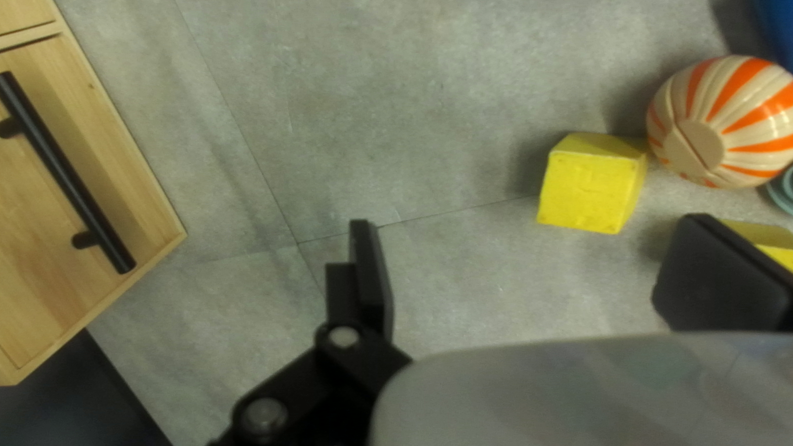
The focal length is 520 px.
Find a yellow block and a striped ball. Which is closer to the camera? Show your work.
Yellow block: at (591, 182), depth ~ 24.1 cm
Striped ball: at (721, 124), depth ~ 19.4 cm
Comparison: 19.4 < 24.1
Closer to the camera: striped ball
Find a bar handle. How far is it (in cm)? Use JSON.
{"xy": [62, 172], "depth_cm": 28.7}
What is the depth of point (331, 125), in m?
0.310
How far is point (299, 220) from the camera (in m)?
0.357
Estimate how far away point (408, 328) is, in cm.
37.1
